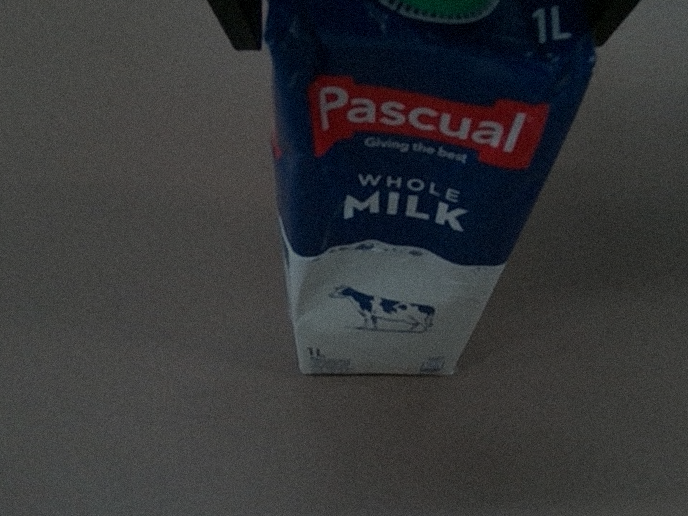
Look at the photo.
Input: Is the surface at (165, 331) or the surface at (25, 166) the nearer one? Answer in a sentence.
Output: The closer one is the surface at (165, 331).
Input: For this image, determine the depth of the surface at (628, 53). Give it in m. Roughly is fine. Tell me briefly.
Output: 0.37 m.
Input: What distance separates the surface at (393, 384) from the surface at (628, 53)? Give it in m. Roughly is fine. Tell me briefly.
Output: approx 0.29 m
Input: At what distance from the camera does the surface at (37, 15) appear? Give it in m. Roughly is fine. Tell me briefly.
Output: Roughly 0.39 m.
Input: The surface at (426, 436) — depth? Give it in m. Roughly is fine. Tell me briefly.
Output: About 0.26 m from the camera.
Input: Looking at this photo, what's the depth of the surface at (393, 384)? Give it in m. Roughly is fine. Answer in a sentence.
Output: It's about 0.27 m away.
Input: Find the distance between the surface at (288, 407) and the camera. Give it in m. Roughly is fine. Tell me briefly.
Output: Maybe 0.26 m.
